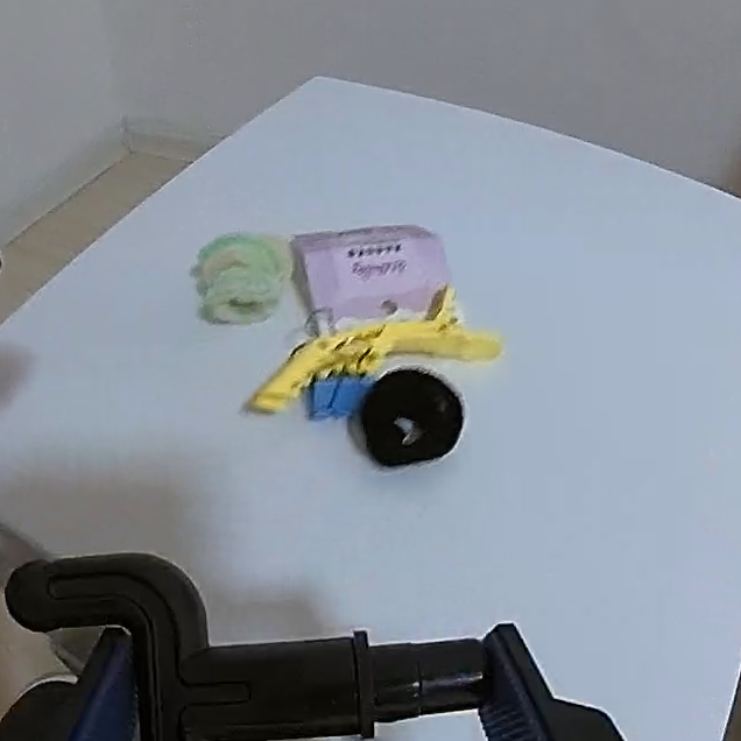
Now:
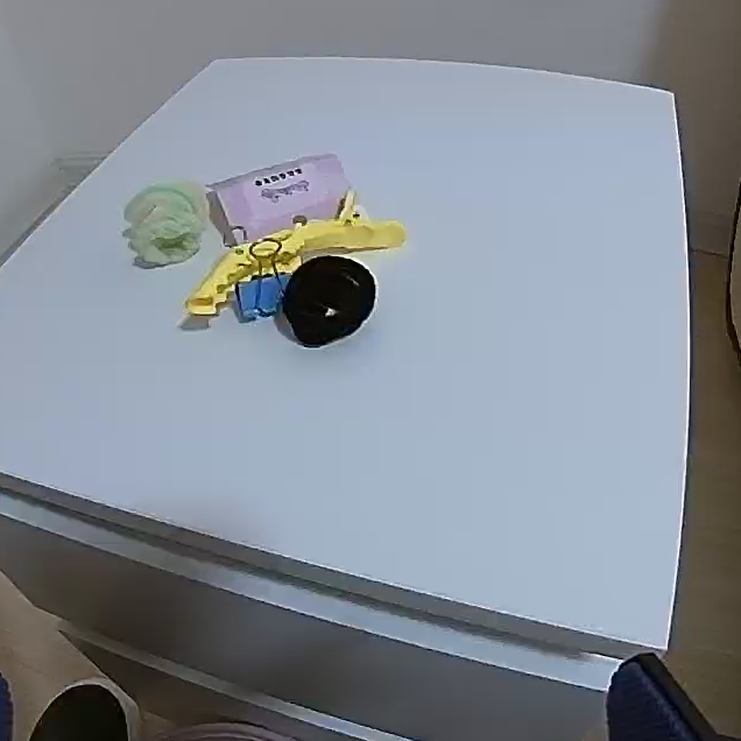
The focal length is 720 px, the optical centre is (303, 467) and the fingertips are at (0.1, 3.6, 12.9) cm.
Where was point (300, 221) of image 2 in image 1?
[388, 310]
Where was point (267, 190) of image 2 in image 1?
[359, 265]
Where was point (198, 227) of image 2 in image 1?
[278, 291]
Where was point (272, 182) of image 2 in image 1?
[366, 256]
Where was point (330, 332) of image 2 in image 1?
[408, 456]
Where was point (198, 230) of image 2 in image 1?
[278, 294]
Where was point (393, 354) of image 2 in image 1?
[470, 491]
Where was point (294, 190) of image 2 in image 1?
[388, 270]
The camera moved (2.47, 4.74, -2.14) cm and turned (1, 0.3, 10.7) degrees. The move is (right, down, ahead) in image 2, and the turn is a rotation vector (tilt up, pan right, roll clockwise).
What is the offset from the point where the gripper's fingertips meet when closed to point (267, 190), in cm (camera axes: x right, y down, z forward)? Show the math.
In image 1: (359, 265)
Lens distortion: too large to triangulate
Estimated depth ≈ 32.9 cm
Right of the camera ≈ -1.7 cm
Down from the camera ≈ -13.4 cm
From the fingertips = (right, down, depth) - fingertips = (-1.7, -13.4, 32.9) - (0.1, 3.6, 12.9) = (-1.8, -17.0, 20.0) cm
Between the fingers? no
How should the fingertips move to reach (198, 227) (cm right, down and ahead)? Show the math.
In image 1: (278, 291)
Lens distortion: too large to triangulate
Estimated depth ≈ 32.1 cm
Right of the camera ≈ -4.9 cm
Down from the camera ≈ -11.2 cm
From the fingertips = (right, down, depth) - fingertips = (-4.9, -11.2, 32.1) - (0.1, 3.6, 12.9) = (-5.0, -14.8, 19.2) cm
Between the fingers? no
